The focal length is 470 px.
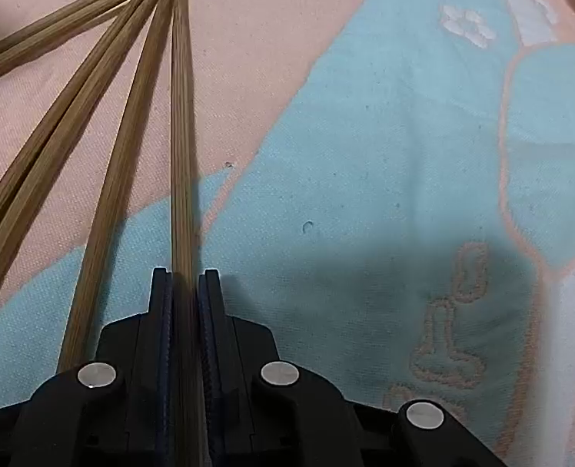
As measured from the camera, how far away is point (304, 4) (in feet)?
0.73

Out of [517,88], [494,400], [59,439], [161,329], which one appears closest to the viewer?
[59,439]

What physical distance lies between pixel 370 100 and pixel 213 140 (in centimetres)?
6.8

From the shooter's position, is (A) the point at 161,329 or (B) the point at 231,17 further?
(B) the point at 231,17

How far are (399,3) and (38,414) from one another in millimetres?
253

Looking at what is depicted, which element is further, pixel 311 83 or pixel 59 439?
pixel 311 83

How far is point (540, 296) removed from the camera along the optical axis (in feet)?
0.47

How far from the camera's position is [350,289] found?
0.454 ft

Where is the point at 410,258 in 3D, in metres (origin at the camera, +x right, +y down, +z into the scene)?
(0.039, 0.008, 0.146)

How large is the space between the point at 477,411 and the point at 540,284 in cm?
5.0

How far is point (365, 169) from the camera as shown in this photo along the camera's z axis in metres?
0.16

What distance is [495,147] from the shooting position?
6.99 inches

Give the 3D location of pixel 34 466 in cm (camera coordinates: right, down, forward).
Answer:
(-3.4, 3.5, 5.5)

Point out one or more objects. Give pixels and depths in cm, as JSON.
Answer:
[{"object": "fuzzy peach towel", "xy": [334, 181], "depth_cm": 15.9}]

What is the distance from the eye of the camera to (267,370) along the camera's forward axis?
0.09 metres

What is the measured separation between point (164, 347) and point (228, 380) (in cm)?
1.6

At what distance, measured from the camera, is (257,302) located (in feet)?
0.44

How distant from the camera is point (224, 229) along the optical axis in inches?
5.71
